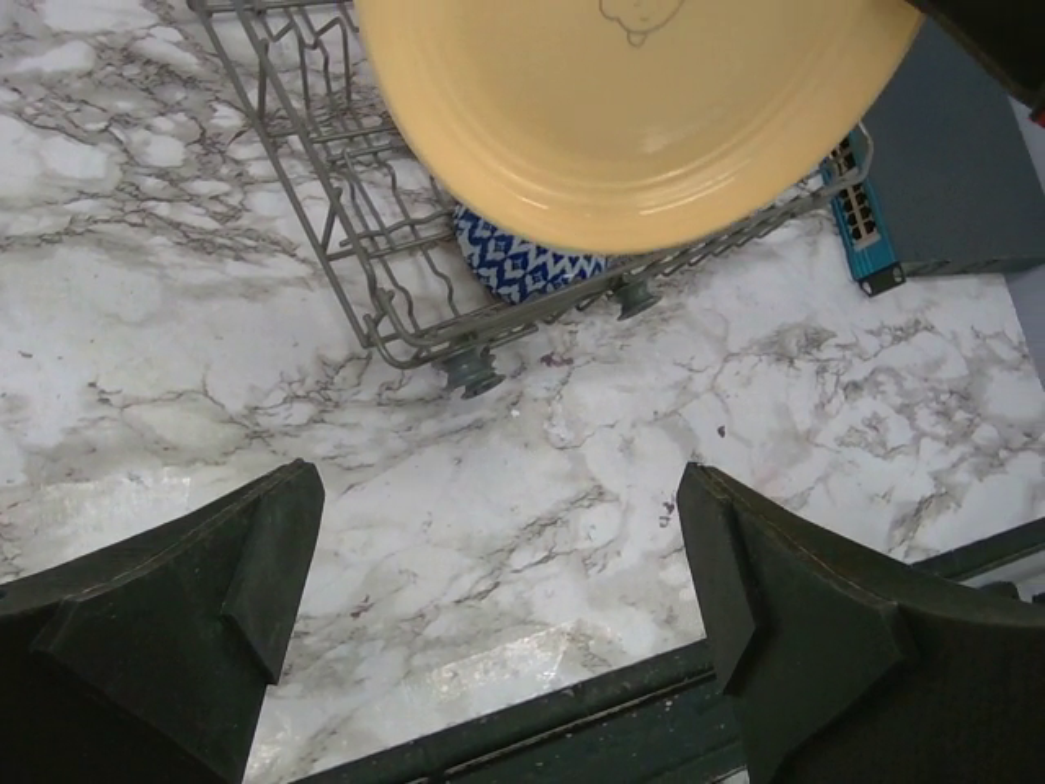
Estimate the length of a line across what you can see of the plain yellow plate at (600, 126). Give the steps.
Physical size ≈ 17.6 cm
Opposite edges: (399, 126), (851, 126)
Size in pixels = 851 - 399 = 452 px
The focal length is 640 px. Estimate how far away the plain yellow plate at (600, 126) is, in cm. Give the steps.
Depth = focal length * physical size / size in pixels = 640 * 17.6 / 452 = 24.9 cm
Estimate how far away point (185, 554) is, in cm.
9.2
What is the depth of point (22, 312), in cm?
32.7
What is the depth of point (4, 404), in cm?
31.5
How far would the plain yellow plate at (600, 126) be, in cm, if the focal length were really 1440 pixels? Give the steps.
Depth = focal length * physical size / size in pixels = 1440 * 17.6 / 452 = 56.1 cm
